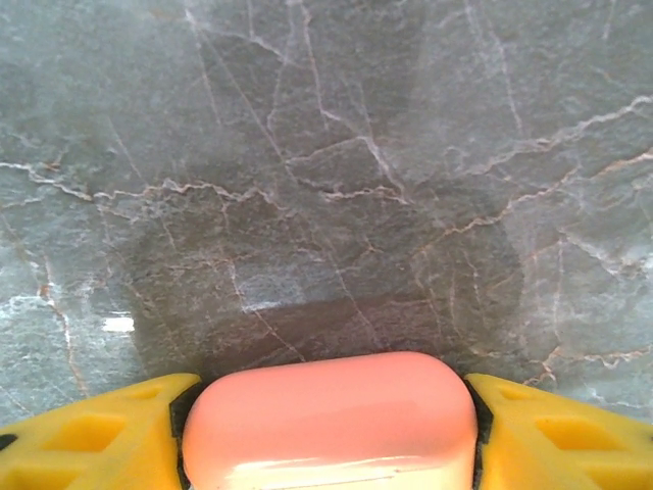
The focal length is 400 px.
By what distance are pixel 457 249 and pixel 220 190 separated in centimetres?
4.6

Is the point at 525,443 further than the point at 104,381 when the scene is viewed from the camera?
No

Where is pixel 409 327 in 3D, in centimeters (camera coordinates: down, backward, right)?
(1.8, -8.6, 1.7)

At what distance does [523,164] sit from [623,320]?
0.045m

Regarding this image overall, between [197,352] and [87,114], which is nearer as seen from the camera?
[87,114]

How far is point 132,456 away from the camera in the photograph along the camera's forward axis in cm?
6.4

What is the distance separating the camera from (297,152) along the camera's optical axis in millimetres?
70

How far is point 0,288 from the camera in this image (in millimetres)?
80

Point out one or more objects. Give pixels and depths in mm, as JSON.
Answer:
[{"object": "pink case", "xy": [329, 413], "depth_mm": 72}]

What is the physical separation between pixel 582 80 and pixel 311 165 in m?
0.047

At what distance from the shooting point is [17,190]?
0.235 feet

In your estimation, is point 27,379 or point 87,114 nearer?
point 87,114

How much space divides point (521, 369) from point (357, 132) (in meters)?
0.066

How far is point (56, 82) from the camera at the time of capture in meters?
0.064

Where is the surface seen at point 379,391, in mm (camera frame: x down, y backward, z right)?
(28, -75, 9)

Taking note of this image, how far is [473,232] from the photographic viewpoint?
0.077m

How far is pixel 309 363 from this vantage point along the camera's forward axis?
0.271ft

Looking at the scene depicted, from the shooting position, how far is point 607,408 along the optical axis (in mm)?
97
